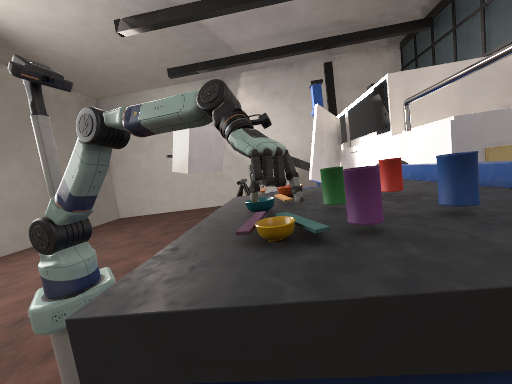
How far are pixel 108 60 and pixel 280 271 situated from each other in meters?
7.440

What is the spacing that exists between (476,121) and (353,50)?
7228 mm

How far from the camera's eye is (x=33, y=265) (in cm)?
373.6

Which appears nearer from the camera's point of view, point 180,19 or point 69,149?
point 180,19

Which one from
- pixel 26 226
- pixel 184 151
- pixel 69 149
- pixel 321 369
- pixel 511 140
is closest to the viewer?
pixel 321 369

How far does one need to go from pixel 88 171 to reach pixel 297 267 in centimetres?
64.0

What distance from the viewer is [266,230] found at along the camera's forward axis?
1.293 feet

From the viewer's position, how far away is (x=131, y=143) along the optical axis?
7928 mm

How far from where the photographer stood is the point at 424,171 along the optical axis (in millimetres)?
906

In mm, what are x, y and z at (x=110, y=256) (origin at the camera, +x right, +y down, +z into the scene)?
(-2446, 1085, 3641)

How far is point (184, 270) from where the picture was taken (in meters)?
0.343

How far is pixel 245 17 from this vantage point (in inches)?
186.36

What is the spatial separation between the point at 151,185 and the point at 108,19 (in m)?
5.015

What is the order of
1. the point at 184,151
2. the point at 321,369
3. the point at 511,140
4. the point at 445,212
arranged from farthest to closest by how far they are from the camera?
1. the point at 184,151
2. the point at 511,140
3. the point at 445,212
4. the point at 321,369

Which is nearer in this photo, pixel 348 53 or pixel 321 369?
pixel 321 369

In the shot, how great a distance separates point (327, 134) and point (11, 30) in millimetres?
6315

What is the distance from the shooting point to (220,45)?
5.627m

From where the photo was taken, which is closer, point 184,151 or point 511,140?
point 511,140

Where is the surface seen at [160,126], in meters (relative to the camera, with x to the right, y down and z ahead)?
(-0.228, -0.156, 0.516)

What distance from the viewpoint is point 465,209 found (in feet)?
1.491

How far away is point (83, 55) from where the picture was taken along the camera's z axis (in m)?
5.264

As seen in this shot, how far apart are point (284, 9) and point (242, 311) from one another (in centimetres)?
603.1

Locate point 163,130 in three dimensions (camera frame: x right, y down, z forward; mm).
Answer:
(-228, -152, 535)
